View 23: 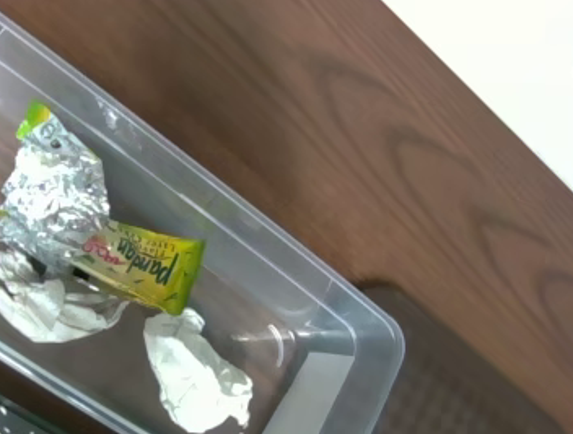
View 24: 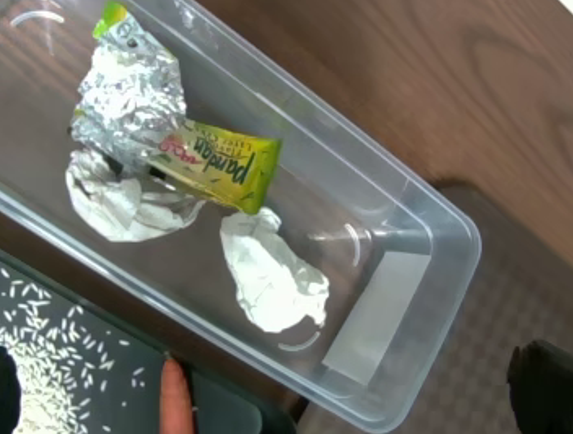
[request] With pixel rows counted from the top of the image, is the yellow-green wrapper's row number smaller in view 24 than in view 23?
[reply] yes
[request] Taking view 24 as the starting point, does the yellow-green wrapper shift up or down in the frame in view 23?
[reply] down
